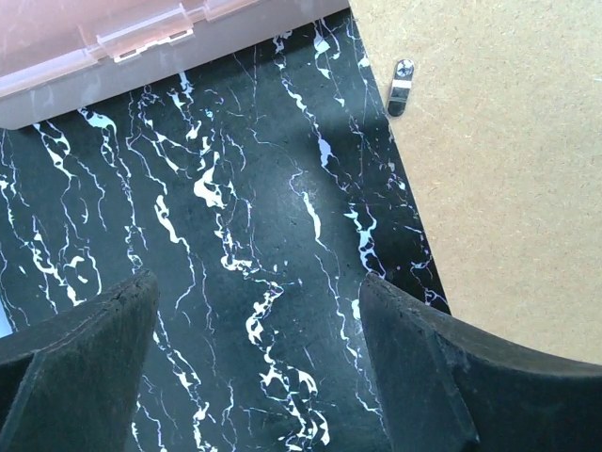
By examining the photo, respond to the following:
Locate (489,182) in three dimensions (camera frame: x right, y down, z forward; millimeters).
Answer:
(82, -19, 186)

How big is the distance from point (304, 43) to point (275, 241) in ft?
0.67

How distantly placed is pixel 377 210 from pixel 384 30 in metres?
0.26

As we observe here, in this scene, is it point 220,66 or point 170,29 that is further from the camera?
point 220,66

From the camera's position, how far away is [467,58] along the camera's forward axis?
0.17 metres

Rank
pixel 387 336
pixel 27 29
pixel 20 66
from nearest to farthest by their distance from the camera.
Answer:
pixel 387 336, pixel 27 29, pixel 20 66

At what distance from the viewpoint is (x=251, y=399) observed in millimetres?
410

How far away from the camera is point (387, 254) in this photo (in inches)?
16.33

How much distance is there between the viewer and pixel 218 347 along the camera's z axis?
41.1cm

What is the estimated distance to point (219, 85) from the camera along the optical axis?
1.365 ft

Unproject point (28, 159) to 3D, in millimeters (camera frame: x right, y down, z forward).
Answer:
(-294, -72, 412)

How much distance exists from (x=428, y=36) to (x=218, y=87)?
289 mm

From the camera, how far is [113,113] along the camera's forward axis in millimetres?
414

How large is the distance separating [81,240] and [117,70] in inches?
7.14

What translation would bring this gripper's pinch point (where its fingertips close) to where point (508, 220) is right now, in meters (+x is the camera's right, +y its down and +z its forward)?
(0.108, -0.021, 0.042)

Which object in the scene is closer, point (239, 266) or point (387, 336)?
point (387, 336)

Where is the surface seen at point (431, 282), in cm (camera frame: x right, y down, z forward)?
(12.8, 5.6, 41.4)

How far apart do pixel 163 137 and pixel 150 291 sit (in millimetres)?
312

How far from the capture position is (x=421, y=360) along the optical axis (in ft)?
0.31

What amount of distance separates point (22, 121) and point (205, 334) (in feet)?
0.95

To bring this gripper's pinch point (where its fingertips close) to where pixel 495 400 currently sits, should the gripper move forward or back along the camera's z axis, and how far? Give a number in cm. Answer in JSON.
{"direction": "back", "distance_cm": 8.2}

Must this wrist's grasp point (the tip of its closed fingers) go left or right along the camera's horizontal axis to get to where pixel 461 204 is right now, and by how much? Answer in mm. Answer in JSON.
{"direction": "right", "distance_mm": 89}

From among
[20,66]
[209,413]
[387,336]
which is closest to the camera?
[387,336]

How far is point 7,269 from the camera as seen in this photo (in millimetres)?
409

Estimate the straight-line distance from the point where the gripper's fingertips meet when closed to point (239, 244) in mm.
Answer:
269

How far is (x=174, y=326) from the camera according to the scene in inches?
16.17

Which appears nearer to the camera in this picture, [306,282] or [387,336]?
[387,336]
